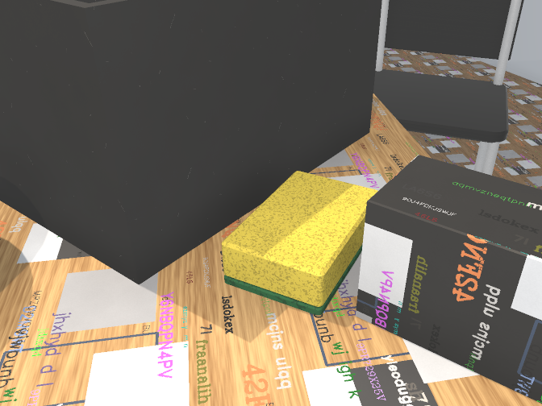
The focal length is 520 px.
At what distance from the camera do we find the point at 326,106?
449 millimetres

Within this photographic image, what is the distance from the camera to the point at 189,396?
264 millimetres

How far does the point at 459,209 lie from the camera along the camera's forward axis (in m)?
0.256

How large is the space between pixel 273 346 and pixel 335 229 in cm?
8.4

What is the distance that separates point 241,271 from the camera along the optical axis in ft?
1.059

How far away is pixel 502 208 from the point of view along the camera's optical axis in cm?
25.6

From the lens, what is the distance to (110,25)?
0.261m

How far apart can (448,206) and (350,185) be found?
0.122 metres

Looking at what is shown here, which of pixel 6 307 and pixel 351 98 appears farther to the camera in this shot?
pixel 351 98

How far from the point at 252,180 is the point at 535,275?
224 mm

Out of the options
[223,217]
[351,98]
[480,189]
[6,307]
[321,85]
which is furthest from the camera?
[351,98]

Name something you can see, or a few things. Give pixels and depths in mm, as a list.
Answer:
- box (493, 274): 238 mm
- sponge (299, 242): 318 mm

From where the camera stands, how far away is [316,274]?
0.294 meters

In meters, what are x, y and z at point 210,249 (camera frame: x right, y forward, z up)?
(-0.043, 0.369, -0.033)

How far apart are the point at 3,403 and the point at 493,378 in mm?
249

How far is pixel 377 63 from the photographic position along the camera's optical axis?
1.675m

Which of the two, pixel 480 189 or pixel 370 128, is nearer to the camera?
pixel 480 189

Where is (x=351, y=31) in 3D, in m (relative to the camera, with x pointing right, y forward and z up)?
(0.069, 0.441, 0.148)
